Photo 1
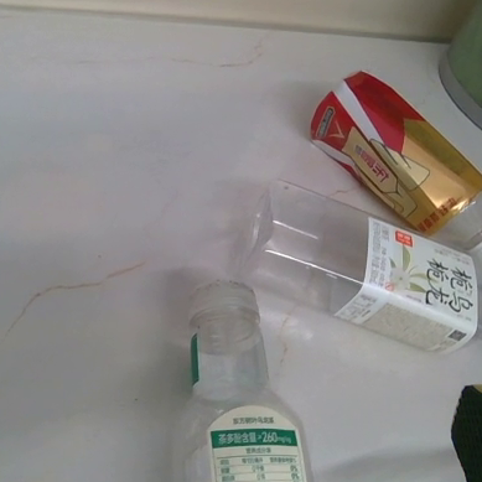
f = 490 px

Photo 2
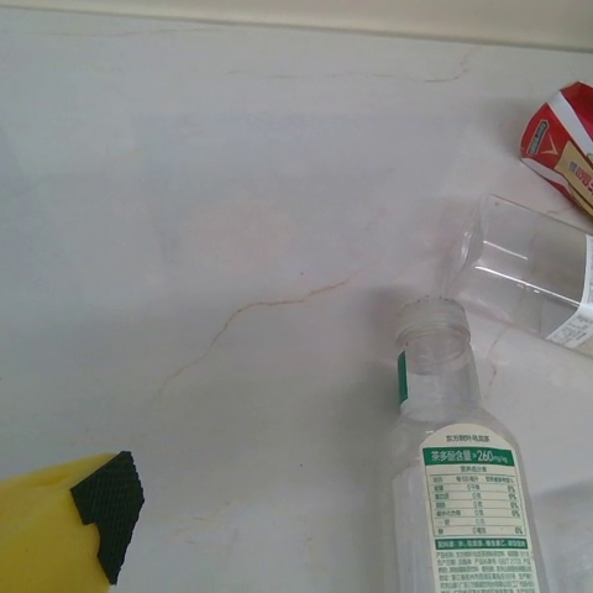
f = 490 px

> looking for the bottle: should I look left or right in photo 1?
Right.
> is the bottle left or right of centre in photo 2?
Right.
